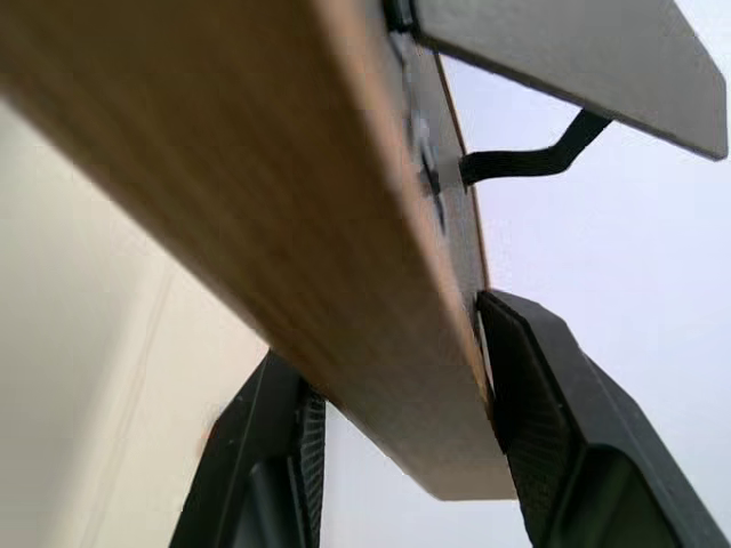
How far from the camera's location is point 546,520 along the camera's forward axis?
0.207 ft

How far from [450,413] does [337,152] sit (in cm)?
5.0

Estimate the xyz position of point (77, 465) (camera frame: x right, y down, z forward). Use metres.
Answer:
(-0.131, 0.089, 0.205)

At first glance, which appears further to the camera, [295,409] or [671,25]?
[671,25]

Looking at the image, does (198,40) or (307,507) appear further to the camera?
(307,507)

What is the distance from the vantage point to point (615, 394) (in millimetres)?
61

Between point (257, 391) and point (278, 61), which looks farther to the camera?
point (257, 391)

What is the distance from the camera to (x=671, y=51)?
0.089 m

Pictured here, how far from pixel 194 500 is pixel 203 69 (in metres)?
0.051

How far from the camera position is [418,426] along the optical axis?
0.253ft

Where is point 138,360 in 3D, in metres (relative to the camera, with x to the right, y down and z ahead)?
(-0.127, 0.050, 0.256)

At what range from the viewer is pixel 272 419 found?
62 millimetres

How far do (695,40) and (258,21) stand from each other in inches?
4.68

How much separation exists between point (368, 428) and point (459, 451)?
20mm

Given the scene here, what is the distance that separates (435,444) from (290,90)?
0.071 metres

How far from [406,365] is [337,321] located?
0.013 meters

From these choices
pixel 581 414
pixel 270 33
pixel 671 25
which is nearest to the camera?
pixel 270 33

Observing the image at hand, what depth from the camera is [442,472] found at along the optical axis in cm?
9.7

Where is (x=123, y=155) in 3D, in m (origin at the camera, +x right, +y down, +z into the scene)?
(-0.021, -0.010, 0.040)

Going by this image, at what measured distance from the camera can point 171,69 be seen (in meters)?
0.034

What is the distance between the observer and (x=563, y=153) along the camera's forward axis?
0.119 metres

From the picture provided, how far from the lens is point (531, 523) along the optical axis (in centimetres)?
6.7

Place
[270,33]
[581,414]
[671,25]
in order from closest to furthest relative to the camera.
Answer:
[270,33], [581,414], [671,25]
